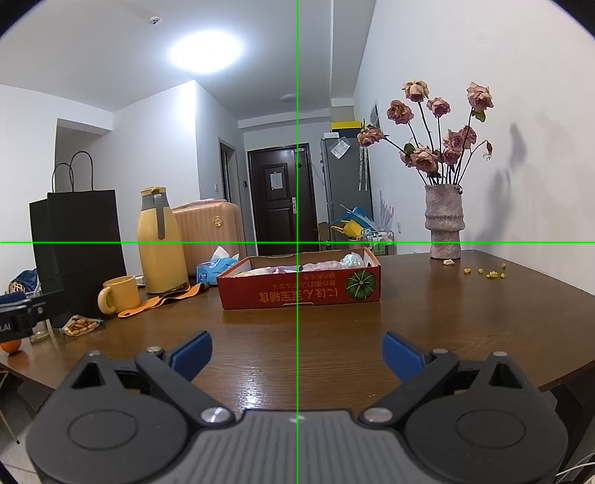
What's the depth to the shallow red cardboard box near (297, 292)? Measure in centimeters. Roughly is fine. I'd estimate 54 centimeters.
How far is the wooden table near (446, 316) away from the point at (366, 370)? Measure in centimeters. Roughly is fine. About 21 centimeters.
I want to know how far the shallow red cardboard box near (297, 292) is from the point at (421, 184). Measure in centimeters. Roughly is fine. I'd say 132 centimeters.
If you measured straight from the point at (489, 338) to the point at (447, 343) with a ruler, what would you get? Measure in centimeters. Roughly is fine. I'd say 7 centimeters.
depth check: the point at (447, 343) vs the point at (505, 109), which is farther the point at (505, 109)
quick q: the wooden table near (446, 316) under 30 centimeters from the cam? No.
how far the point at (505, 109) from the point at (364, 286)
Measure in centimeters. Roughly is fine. Looks like 72 centimeters.
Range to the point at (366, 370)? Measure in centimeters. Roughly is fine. Its depth is about 31 centimeters.
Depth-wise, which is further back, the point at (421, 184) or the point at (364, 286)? the point at (421, 184)
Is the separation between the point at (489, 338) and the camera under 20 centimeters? No.
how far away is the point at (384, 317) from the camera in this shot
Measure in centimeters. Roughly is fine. 45 centimeters, roughly.
